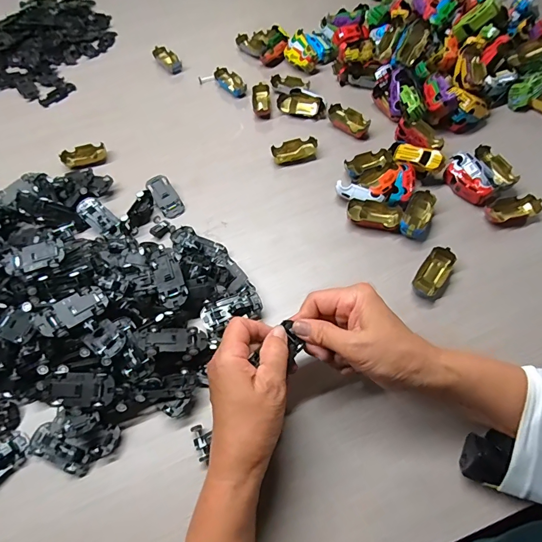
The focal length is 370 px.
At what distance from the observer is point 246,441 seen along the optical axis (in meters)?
0.267

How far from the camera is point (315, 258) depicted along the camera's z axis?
0.447 m

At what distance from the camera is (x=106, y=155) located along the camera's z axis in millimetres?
547

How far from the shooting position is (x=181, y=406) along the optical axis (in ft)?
1.161

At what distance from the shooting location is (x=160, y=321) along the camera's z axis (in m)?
0.371

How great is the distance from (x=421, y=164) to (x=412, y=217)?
0.234ft

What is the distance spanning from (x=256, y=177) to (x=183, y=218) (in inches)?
4.75

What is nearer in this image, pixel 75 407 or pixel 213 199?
pixel 75 407

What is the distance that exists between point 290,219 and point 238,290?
12.4 centimetres

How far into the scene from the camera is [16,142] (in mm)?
574

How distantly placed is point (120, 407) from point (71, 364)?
6.4 cm

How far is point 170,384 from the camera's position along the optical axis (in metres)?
0.361

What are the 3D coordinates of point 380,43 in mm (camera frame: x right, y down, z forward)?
(172, -358, 582)

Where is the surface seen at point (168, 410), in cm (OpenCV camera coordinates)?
(-9.7, 13.2, 34.9)

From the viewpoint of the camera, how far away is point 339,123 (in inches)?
21.13

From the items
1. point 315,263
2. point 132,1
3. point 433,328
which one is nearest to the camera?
point 433,328

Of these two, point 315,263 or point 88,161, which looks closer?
point 315,263

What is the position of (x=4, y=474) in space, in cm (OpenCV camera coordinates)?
(-25.0, 19.1, 34.6)

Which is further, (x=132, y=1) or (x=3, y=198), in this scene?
(x=132, y=1)

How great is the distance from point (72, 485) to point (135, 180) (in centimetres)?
36.9

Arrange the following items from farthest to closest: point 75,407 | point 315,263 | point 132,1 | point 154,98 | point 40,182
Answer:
point 132,1
point 154,98
point 40,182
point 315,263
point 75,407

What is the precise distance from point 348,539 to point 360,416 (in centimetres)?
9.8

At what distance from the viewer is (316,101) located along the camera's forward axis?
56.0 cm
